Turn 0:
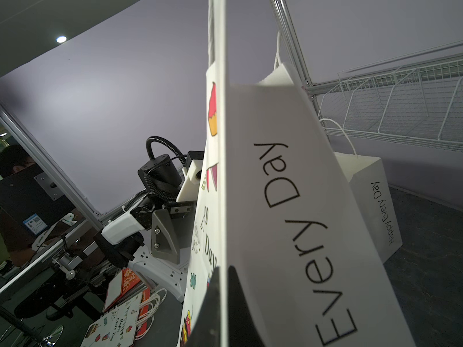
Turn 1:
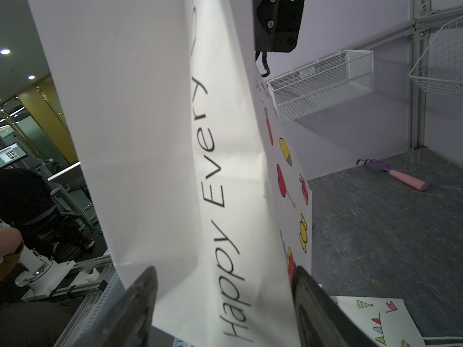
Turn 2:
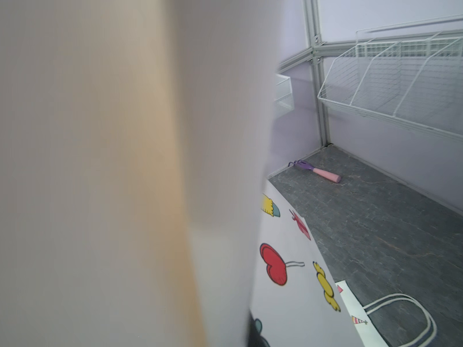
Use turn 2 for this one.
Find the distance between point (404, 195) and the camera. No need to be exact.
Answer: 24 inches.
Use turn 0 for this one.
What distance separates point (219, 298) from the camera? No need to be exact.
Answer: 3 inches.
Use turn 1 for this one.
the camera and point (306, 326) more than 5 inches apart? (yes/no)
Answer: No.
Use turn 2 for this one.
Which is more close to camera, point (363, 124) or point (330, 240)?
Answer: Point (330, 240).
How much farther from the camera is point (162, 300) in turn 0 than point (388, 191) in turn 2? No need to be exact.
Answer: 6 inches.
